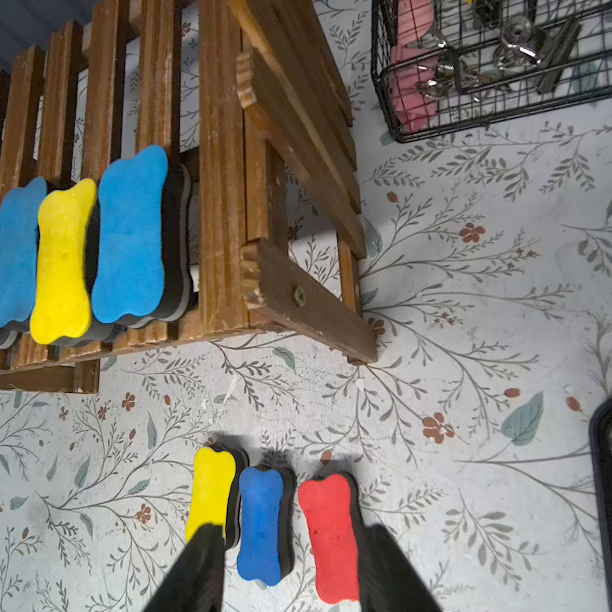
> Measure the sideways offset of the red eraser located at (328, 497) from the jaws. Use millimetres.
22mm to the right
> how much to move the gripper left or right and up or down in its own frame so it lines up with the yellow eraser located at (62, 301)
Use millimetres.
104mm to the left / 23mm up
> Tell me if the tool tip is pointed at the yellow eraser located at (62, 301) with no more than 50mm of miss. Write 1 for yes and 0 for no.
0
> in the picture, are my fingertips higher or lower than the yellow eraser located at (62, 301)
lower
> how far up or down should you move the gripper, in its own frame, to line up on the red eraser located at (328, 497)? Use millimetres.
120mm down
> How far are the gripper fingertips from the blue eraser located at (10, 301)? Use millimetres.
approx. 180mm
